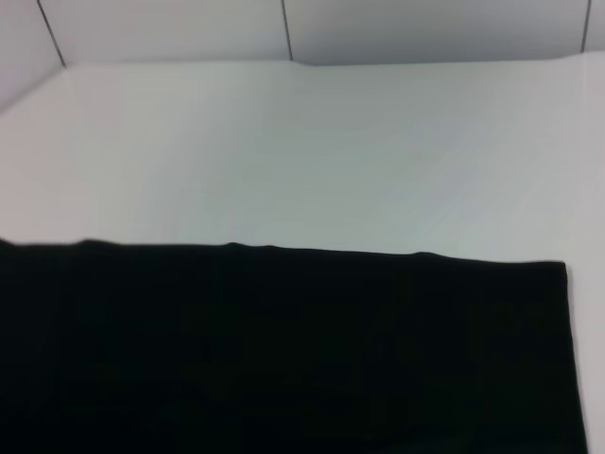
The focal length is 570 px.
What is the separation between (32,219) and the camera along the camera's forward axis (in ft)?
2.074

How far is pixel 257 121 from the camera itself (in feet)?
2.363

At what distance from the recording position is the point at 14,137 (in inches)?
32.08

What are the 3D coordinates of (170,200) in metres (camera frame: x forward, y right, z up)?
(0.610, -0.146, 0.030)

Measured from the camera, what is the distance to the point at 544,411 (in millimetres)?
345

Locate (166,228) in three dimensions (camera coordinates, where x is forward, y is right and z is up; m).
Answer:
(0.571, -0.141, 0.001)

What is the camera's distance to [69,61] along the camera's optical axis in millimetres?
945

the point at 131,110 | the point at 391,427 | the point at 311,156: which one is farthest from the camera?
the point at 131,110

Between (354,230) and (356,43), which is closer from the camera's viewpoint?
(354,230)

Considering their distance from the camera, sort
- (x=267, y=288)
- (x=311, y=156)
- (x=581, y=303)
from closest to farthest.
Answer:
(x=581, y=303), (x=267, y=288), (x=311, y=156)

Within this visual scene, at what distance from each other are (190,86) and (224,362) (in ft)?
1.768

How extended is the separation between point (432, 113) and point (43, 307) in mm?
452

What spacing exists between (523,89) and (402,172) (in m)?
0.207

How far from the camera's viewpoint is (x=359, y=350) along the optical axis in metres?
0.406

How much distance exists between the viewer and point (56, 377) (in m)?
0.440

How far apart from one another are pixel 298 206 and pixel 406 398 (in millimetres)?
242

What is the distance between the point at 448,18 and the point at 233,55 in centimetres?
32.0

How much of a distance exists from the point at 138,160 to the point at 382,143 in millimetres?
294

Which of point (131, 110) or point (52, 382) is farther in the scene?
point (131, 110)

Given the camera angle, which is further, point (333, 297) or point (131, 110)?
point (131, 110)

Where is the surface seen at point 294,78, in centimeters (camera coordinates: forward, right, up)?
(80.5, -1.9, 21.1)

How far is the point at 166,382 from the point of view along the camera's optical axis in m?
0.415

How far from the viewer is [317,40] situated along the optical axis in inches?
32.58
